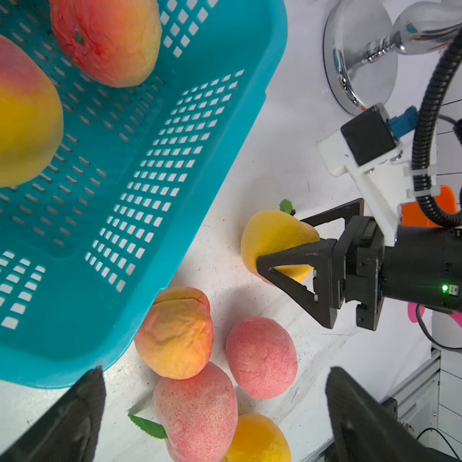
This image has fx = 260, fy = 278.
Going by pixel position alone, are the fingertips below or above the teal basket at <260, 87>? Below.
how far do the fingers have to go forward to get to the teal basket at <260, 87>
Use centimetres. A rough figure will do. Roughly 13 centimetres.
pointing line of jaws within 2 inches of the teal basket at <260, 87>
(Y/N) N
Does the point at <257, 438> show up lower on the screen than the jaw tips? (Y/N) Y.
